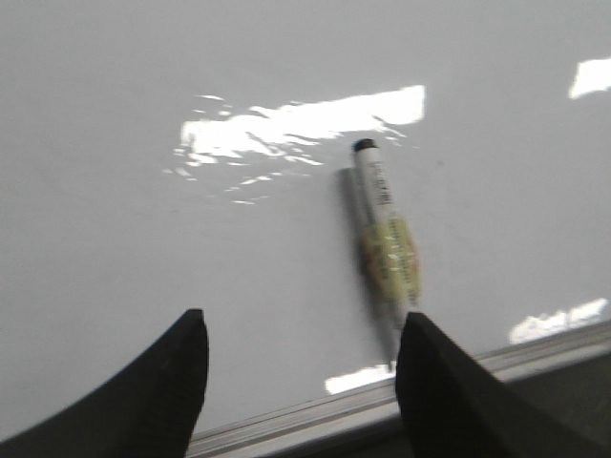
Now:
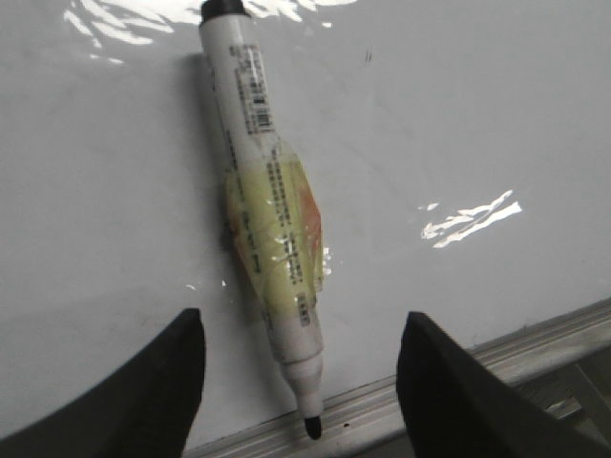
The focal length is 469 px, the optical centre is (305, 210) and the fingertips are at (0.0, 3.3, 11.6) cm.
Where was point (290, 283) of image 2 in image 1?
[404, 282]
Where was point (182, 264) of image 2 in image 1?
[337, 282]
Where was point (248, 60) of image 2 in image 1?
[379, 168]
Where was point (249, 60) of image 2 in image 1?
[379, 168]
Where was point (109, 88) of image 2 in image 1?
[303, 188]
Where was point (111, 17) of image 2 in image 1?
[304, 154]
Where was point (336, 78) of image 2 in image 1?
[422, 176]
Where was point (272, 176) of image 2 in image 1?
[393, 226]
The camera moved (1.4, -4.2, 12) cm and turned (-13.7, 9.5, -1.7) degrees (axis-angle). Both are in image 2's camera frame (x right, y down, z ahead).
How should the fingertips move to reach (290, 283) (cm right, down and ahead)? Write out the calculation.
Same point in image 1: (404, 282)
Lens distortion: small
With the camera's turn undone = (404, 282) rotated by (13.7, -9.5, 1.7) degrees = (324, 170)
Parallax in y = 170 - 283 = -113 px
Pixels from centre = 170 - 210 = -40 px
Depth = (focal length · move down - pixels from centre · move ahead) / parallax = (469 · (-4.2) - (-40) · 12) / (-113) = (-1969.8 - (-480)) / (-113) = -1489.8 / (-113) = 13.2 cm
Right of the camera = (x - centre x) · depth / focal length = (290 - 305) · 13.2 / 469 = -0.4 cm
Down from the camera = (y - centre y) · depth / focal length = (283 - 210) · 13.2 / 469 = 2.1 cm
From the fingertips = (right, down, depth) - fingertips = (-0.4, 2.1, 13.2) - (0.0, 3.3, 11.6) = (-0.4, -1.2, 1.6) cm
Between the fingers? no
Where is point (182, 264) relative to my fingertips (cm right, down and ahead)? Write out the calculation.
Same point in image 1: (337, 282)
Lens distortion: small
With the camera's turn undone = (337, 282) rotated by (13.7, -9.5, 1.7) degrees = (258, 169)
Parallax in y = 169 - 264 = -95 px
Pixels from centre = 169 - 210 = -41 px
Depth = (focal length · move down - pixels from centre · move ahead) / parallax = (469 · (-4.2) - (-41) · 12) / (-95) = (-1969.8 - (-492)) / (-95) = -1477.8 / (-95) = 15.6 cm
Right of the camera = (x - centre x) · depth / focal length = (182 - 305) · 15.6 / 469 = -4.1 cm
Down from the camera = (y - centre y) · depth / focal length = (264 - 210) · 15.6 / 469 = 1.8 cm
From the fingertips = (right, down, depth) - fingertips = (-4.1, 1.8, 15.6) - (0.0, 3.3, 11.6) = (-4.1, -1.5, 4.0) cm
Between the fingers? no
